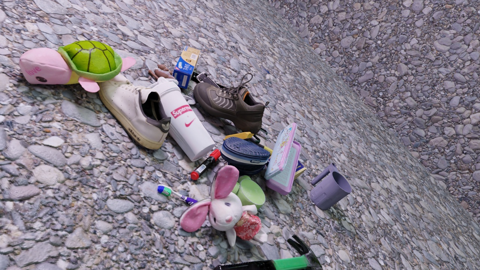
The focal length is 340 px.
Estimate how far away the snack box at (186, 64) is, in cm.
110.5
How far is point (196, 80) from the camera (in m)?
1.175
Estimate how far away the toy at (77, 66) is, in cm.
75.1
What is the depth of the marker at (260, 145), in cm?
110.1
